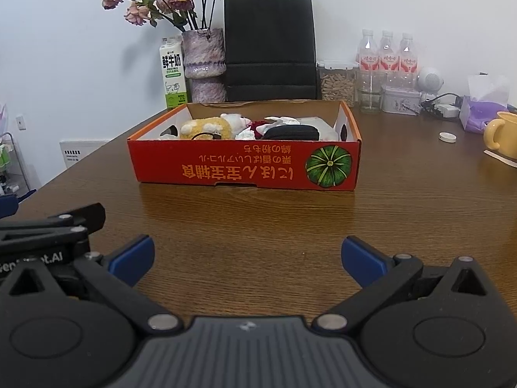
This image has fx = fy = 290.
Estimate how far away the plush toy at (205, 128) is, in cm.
53.5
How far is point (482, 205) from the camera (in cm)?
29.9
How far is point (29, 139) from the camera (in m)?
1.345
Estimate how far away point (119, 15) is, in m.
0.908
